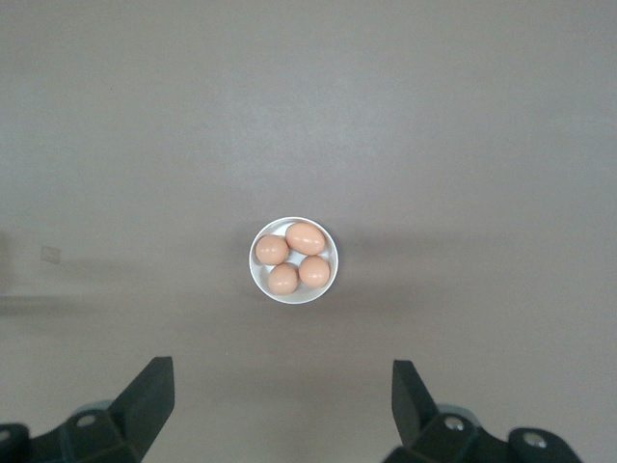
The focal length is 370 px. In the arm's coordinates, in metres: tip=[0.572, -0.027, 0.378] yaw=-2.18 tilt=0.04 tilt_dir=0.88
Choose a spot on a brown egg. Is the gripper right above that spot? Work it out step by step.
Brown egg: at (313, 267)
Where the gripper would land: (309, 249)
Gap right in the picture ≈ 0.006 m
Gap up in the picture ≈ -0.025 m
Picture right, in the arm's axes = (cos(yaw), sin(yaw)) = (cos(-2.18), sin(-2.18)) = (-0.572, -0.820)
Picture up, in the arm's axes = (-sin(yaw), cos(yaw)) = (0.820, -0.572)
Move = gap right × picture right + gap up × picture up = 0.006 × (-0.572, -0.820) + (-0.025) × (0.820, -0.572) = (-0.024, 0.009) m
New position = tip + move = (0.572, -0.027) + (-0.024, 0.009) = (0.548, -0.018) m
Distance to move = √((-0.024)² + 0.009²) = 0.026 m
Lined up (within 0.02 m)? 0.026 ≥ 0.02, so no
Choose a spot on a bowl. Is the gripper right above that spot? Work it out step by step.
Bowl: at (303, 294)
Where the gripper would land: (309, 249)
Gap right in the picture ≈ -0.009 m
Gap up in the picture ≈ -0.064 m
Picture right, in the arm's axes = (cos(yaw), sin(yaw)) = (cos(-2.18), sin(-2.18)) = (-0.572, -0.820)
Picture up, in the arm's axes = (-sin(yaw), cos(yaw)) = (0.820, -0.572)
Move = gap right × picture right + gap up × picture up = -0.009 × (-0.572, -0.820) + (-0.064) × (0.820, -0.572) = (-0.047, 0.044) m
New position = tip + move = (0.572, -0.027) + (-0.047, 0.044) = (0.525, 0.017) m
Distance to move = √((-0.047)² + 0.044²) = 0.064 m
Lined up (within 0.02 m)? 0.064 ≥ 0.02, so no
